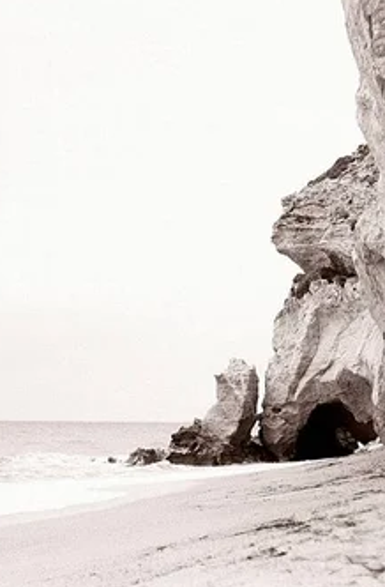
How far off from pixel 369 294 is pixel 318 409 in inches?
477

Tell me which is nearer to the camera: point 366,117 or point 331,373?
point 366,117

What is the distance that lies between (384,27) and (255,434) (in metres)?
20.4

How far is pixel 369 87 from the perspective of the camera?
25.2 ft

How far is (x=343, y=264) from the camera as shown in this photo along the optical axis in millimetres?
23808

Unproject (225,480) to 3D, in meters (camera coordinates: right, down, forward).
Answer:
(0.47, 2.57, 10.50)

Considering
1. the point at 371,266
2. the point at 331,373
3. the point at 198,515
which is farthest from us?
the point at 331,373

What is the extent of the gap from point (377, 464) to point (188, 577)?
4.53 metres

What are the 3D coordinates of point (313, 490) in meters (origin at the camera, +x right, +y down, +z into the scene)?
(0.98, 1.57, 6.04)

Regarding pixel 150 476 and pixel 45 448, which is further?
pixel 45 448

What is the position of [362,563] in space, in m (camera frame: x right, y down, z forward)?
(0.70, 1.10, 3.09)

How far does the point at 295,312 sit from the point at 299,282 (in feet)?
4.12

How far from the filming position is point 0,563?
5109mm

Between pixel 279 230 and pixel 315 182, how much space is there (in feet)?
7.34

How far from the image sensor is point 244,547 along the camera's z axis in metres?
3.87

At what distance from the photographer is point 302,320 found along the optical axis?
955 inches

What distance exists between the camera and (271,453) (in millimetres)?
24927

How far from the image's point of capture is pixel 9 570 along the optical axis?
474cm

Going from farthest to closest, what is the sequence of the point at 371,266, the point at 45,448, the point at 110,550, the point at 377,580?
1. the point at 45,448
2. the point at 371,266
3. the point at 110,550
4. the point at 377,580

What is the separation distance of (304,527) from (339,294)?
66.3 feet

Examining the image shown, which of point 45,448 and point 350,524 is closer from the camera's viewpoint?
point 350,524

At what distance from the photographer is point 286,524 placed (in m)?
4.35

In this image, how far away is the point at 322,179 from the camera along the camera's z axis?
83.9ft
